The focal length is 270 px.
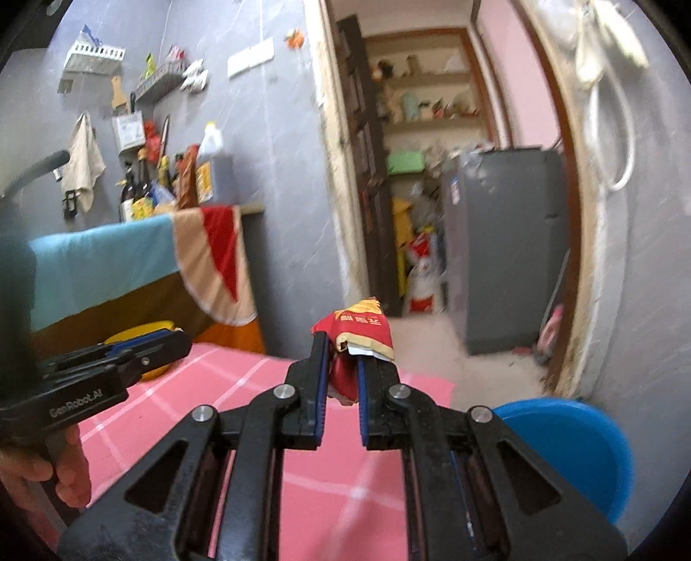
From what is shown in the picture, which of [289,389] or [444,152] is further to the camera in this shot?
[444,152]

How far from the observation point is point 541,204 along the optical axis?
0.792 m

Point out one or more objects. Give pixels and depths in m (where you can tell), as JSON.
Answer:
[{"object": "blue bin", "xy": [575, 449]}, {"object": "red snack wrapper", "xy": [359, 332], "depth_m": 0.104}, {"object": "grey appliance", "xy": [505, 242], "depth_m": 0.874}]

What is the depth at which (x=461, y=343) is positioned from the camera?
116.4 cm

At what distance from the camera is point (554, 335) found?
806 mm

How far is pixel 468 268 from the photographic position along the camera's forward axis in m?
0.945

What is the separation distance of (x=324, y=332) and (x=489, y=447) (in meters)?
0.084

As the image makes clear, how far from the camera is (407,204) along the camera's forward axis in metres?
1.504

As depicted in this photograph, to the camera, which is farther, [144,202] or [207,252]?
[144,202]

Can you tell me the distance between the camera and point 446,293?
60.82 inches

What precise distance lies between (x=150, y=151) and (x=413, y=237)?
4.745 ft

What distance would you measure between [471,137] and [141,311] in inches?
82.05

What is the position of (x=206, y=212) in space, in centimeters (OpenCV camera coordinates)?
(-28.7, -13.3, 50.3)

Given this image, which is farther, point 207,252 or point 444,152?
point 444,152

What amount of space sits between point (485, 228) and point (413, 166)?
0.874m

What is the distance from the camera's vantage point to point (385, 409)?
7.3cm

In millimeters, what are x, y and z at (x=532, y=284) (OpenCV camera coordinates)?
(784, 40, 879)

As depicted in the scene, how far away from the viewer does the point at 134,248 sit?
1.136 ft
